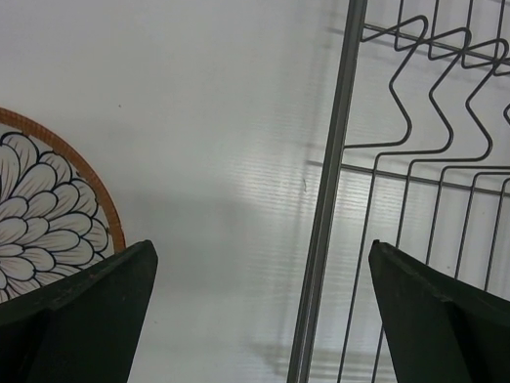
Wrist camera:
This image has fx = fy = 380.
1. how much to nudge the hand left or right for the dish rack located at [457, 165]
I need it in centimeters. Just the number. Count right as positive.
16.8
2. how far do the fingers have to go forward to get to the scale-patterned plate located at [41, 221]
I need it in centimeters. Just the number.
8.3
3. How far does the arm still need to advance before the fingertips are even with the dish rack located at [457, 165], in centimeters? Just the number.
16.1
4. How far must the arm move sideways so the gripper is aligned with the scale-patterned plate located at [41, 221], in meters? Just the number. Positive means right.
-0.161
